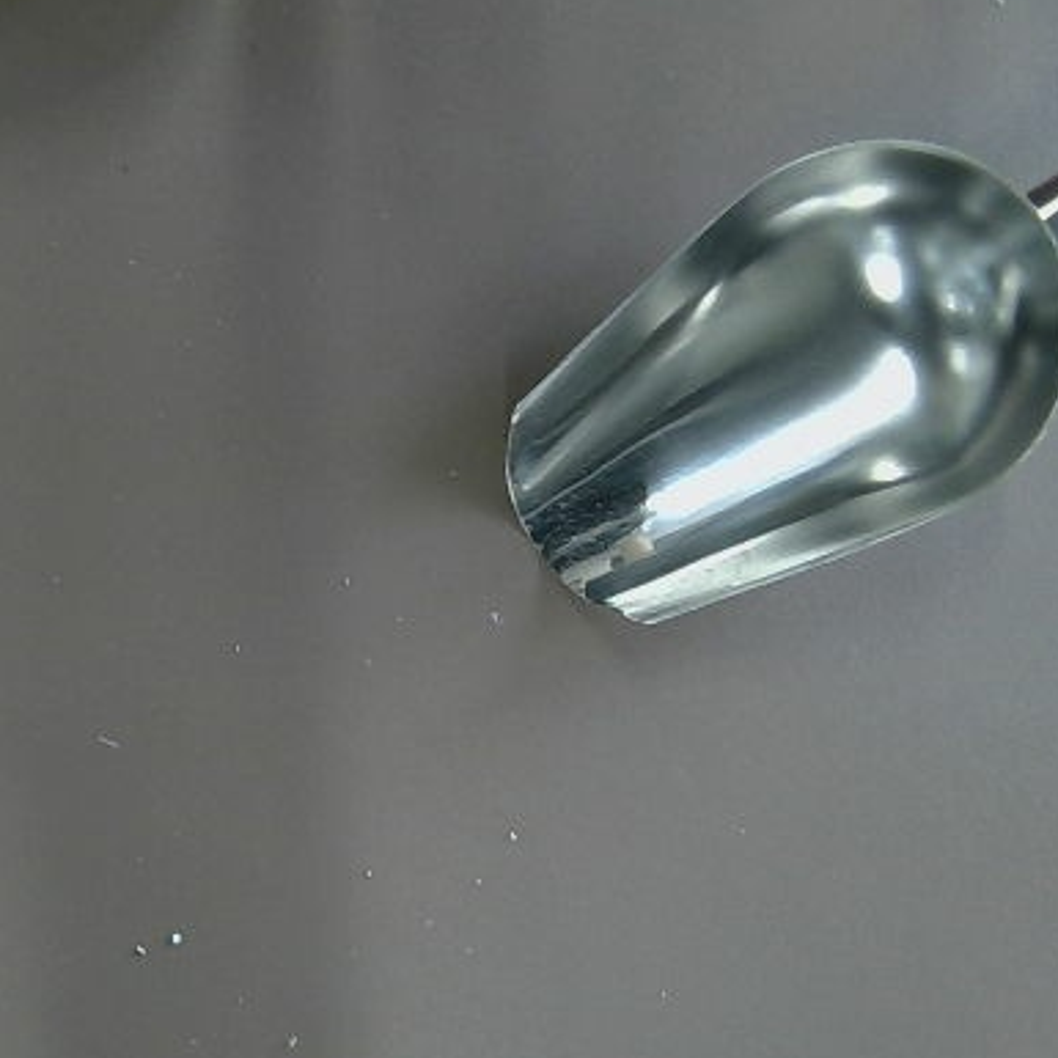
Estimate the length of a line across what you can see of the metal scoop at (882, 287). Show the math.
Actual size ~ 9.5 cm
Edges: (798, 160), (1005, 471)
Size in pixels = sqrt((1005 - 798)**2 + (471 - 160)**2) = 374 px
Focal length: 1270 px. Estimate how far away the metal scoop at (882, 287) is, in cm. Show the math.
Depth = focal length * actual size / size in pixels = 1270 * 9.5 / 374 = 32.3 cm
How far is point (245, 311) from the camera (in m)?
0.370
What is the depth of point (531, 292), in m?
0.365
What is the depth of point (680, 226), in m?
0.362
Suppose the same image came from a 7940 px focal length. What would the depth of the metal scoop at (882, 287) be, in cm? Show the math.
Depth = focal length * actual size / size in pixels = 7940 * 9.5 / 374 = 201.7 cm
